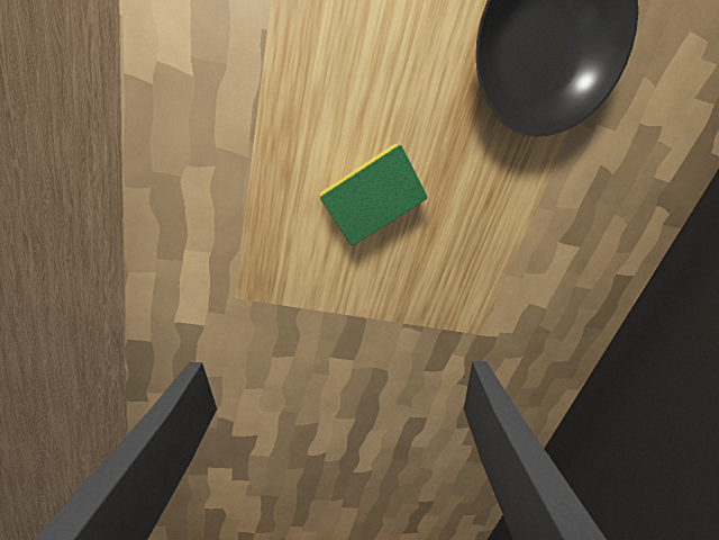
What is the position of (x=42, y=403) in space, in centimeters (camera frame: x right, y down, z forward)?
(-141.2, 59.2, 140.0)

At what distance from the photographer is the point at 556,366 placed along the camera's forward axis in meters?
0.534

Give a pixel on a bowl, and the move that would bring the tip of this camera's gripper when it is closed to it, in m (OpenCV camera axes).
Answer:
[552,60], offset (0.219, -0.270, 0.236)

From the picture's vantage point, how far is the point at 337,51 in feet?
1.043

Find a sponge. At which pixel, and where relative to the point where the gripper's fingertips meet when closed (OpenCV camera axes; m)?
[373,195], offset (0.023, -0.124, 0.241)

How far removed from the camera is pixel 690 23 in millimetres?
354

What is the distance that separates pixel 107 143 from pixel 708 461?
1.615m

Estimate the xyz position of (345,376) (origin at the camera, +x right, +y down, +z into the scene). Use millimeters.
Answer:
(-21, 162, 479)

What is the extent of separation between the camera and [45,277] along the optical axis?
3.922 ft

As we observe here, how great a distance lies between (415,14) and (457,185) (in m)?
0.180

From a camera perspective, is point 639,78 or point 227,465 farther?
point 227,465

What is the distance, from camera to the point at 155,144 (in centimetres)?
32.7

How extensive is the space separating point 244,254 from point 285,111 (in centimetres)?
16.9

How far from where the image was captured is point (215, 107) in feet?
1.057

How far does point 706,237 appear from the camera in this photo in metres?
0.469

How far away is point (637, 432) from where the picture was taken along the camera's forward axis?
510mm

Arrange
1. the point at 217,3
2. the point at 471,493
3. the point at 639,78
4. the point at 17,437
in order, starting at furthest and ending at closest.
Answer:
1. the point at 17,437
2. the point at 471,493
3. the point at 639,78
4. the point at 217,3

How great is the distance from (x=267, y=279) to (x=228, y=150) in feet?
0.512

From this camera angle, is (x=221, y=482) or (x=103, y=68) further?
(x=103, y=68)
